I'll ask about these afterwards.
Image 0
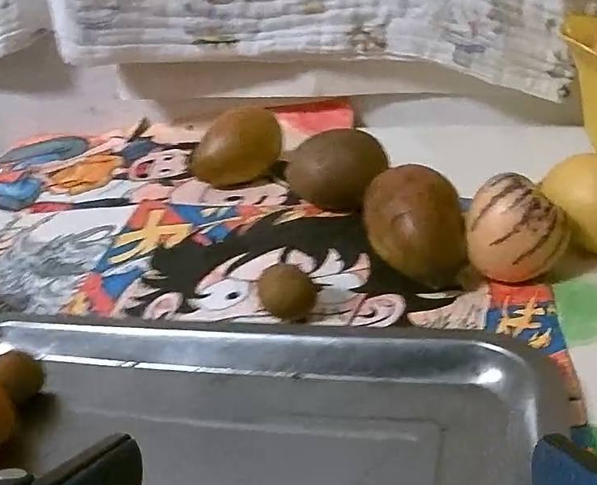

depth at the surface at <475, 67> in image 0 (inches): 17.6
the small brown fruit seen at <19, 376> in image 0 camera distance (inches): 9.8
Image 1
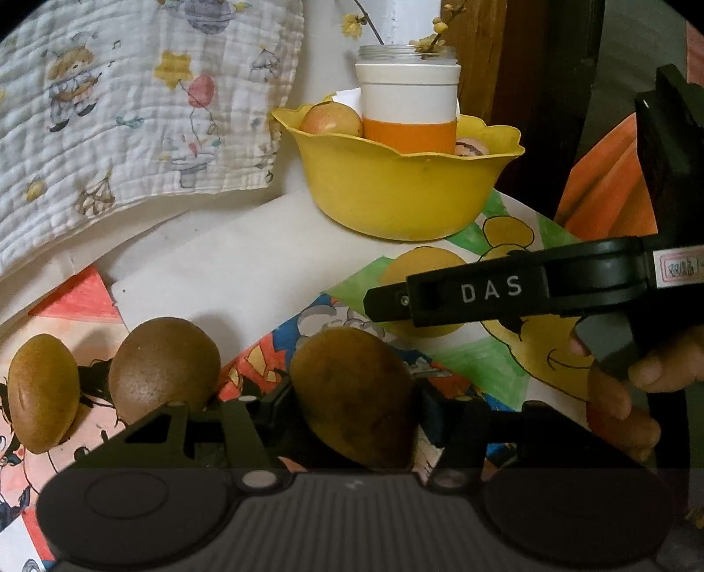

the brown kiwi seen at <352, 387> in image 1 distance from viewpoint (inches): 4.8
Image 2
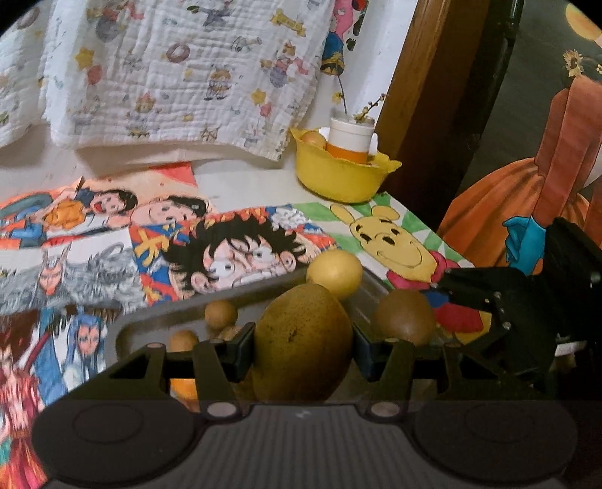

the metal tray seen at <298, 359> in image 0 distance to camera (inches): 10.0
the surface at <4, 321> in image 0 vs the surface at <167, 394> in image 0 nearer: surface at <167, 394> in image 0
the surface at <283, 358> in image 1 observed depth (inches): 7.4
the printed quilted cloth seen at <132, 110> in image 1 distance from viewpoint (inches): 5.9
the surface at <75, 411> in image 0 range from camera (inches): 9.8
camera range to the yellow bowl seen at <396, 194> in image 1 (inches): 8.5
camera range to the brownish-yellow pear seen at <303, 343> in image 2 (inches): 4.7
